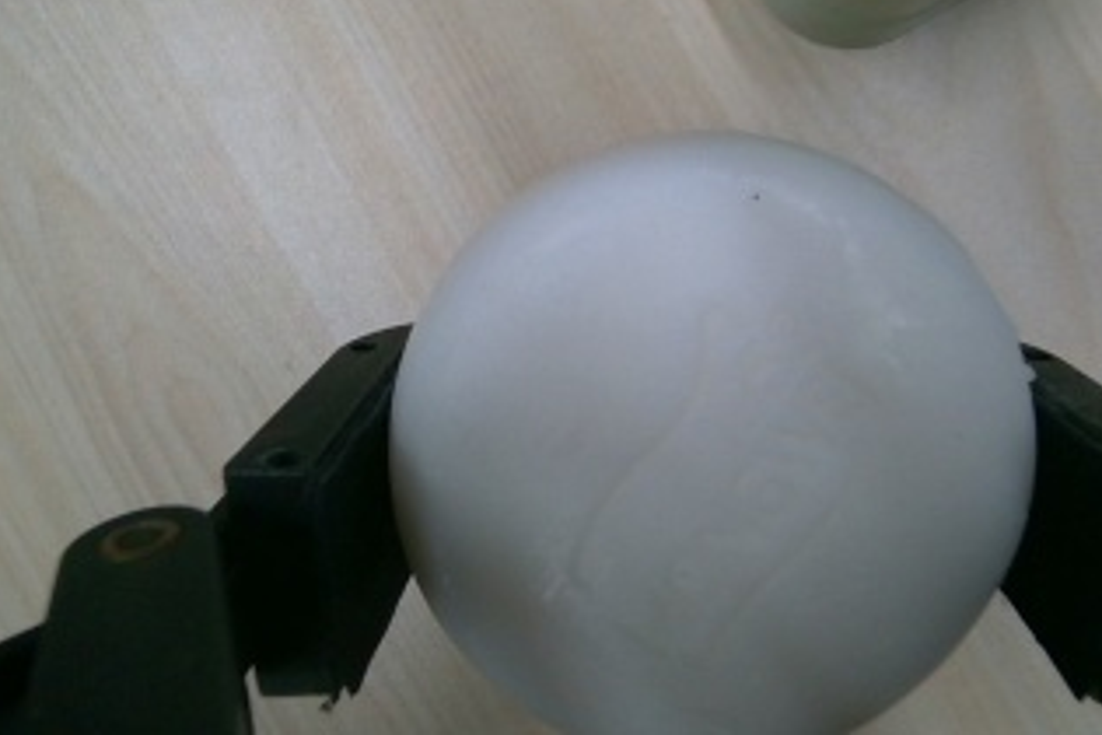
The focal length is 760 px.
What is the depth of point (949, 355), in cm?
6.8
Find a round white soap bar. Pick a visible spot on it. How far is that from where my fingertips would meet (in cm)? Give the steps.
Where the fingertips would meet: pixel (670, 373), depth ≈ 11.2 cm
Round white soap bar: pixel (711, 428), depth ≈ 6.6 cm
Forward = object depth - fingertip depth = 6.6 - 11.2 = -4.6 cm
Right of the fingertips ≈ 0.0 cm
Down from the fingertips ≈ 0.2 cm
Straight-line distance = √(forward² + right² + down²) = √((-4.6)² + 0.0² + 0.2²) = 4.6 cm
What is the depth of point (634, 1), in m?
0.151
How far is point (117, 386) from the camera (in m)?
0.159
